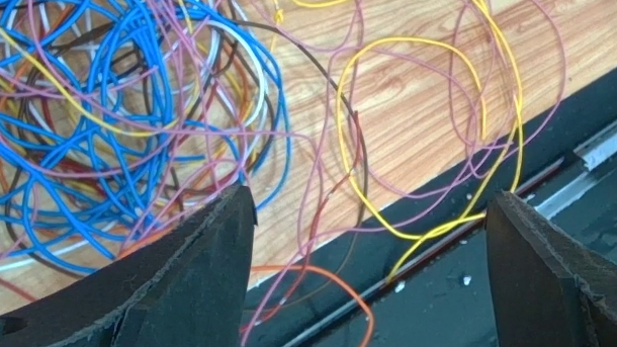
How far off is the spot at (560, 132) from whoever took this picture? about 42.2 centimeters
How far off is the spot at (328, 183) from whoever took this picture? about 33.8 centimeters
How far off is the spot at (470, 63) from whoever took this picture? about 38.2 centimeters
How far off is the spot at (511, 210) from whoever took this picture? about 12.6 centimeters
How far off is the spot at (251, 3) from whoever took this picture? about 32.6 centimeters
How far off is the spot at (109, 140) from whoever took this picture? about 26.4 centimeters
